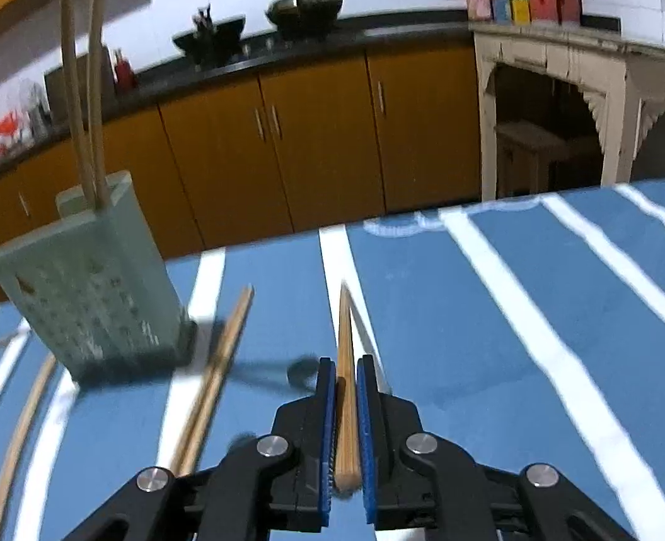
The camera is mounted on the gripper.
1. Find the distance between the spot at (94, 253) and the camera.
21.7cm.
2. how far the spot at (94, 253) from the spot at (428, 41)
133.1cm.
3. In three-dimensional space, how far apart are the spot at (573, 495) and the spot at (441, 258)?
30.1cm.
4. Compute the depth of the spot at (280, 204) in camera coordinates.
149.9cm.
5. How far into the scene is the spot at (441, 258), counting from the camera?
34.7cm.
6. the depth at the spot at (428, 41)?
116.9cm.
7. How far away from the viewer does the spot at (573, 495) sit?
5.6cm.
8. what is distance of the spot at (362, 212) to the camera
156.3cm.
